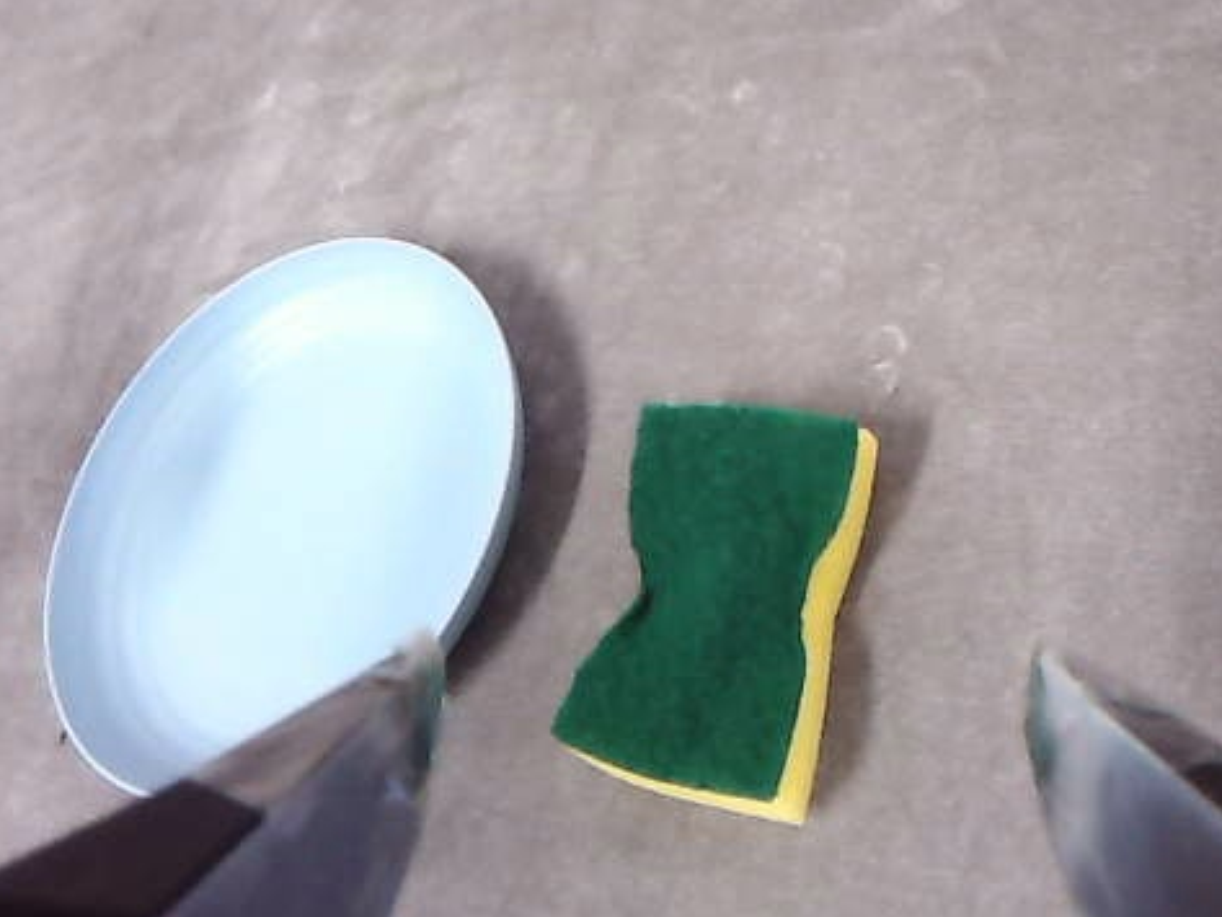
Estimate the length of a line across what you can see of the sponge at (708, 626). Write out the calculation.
Actual span ≈ 10.3 cm
Edge pixels: (675, 794), (753, 407)
Apparent span = √((753 - 675)² + (794 - 407)²) = 395 px
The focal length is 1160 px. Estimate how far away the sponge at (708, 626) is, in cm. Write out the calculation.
Depth = focal length · actual span / apparent span = 1160 · 10.3 / 395 = 30.2 cm
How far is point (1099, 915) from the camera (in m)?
0.113
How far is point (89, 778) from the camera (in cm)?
41.6
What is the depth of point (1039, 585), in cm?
30.0
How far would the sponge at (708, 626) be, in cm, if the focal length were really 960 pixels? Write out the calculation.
Depth = focal length · actual span / apparent span = 960 · 10.3 / 395 = 25.0 cm
